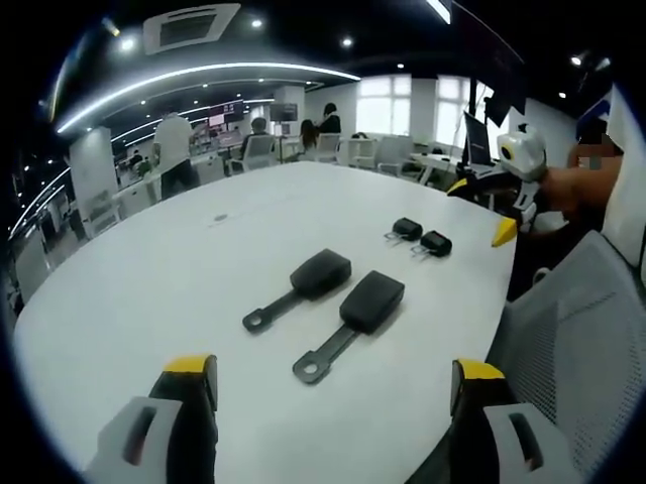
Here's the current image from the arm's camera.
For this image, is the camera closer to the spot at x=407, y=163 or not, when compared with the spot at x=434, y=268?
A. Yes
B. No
B. No

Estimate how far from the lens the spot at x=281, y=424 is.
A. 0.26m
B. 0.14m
B. 0.14m

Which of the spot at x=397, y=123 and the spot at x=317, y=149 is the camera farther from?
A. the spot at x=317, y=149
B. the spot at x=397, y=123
B. the spot at x=397, y=123

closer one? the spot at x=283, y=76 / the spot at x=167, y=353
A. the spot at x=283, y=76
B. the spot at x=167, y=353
B. the spot at x=167, y=353

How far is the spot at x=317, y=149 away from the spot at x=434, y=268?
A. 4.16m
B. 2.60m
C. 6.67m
B. 2.60m

